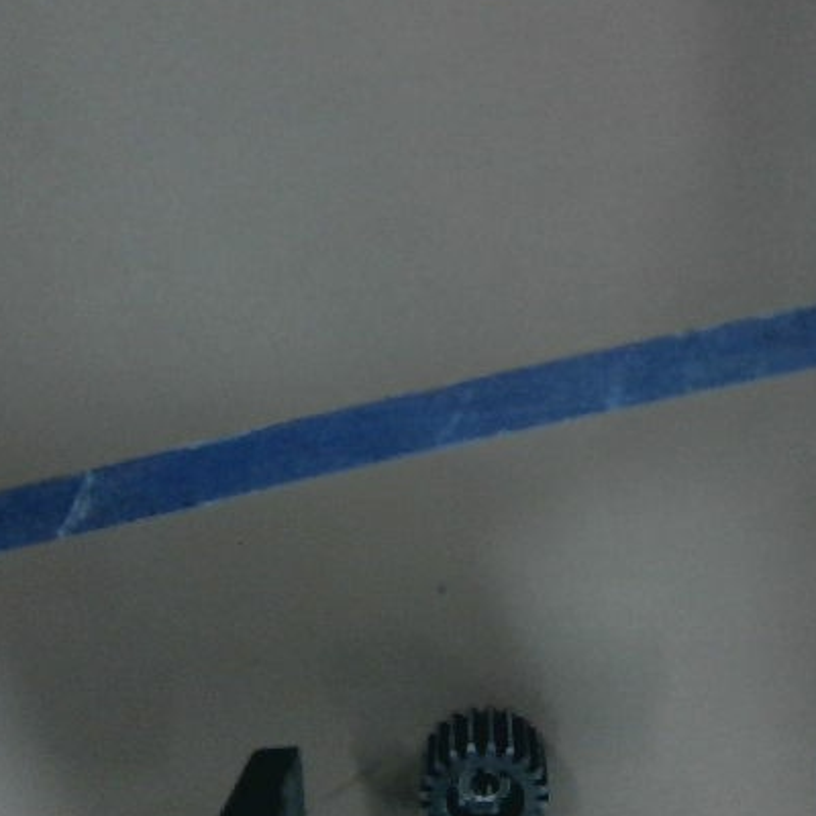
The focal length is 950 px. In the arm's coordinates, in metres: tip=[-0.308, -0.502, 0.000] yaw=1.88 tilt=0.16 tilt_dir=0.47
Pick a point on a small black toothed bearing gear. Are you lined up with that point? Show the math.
Small black toothed bearing gear: pixel (486, 761)
Going straight down, the gripper lands at: (555, 752)
Error right in the picture ~ -0.012 m
Error up in the picture ~ 0.002 m
Picture right, in the arm's axes = (cos(yaw), sin(yaw)) = (cos(1.88), sin(1.88)) = (-0.304, 0.953)
Picture up, in the arm's axes = (-sin(yaw), cos(yaw)) = (-0.953, -0.304)
Move = error right * picture right + error up * picture up = -0.012 * (-0.304, 0.953) + 0.002 * (-0.953, -0.304) = (0.002, -0.012) m
Target = tip + move = (-0.308, -0.502) + (0.002, -0.012) = (-0.306, -0.514) m
Distance to move = sqrt(0.002**2 + (-0.012)**2) = 0.012 m
Lined up (within 0.02 m)? 0.012 < 0.02, so yes
